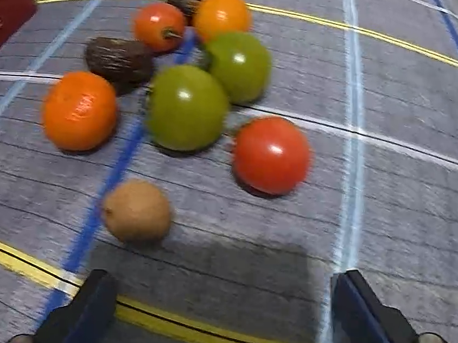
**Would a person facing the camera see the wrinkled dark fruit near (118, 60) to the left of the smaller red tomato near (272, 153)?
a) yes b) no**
b)

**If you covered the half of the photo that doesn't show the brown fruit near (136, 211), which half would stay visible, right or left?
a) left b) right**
a)

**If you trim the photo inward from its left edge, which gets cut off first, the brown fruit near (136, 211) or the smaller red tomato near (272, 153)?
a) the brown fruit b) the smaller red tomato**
a)

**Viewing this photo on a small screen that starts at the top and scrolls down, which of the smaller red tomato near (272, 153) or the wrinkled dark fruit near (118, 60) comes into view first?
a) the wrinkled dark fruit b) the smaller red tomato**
a)

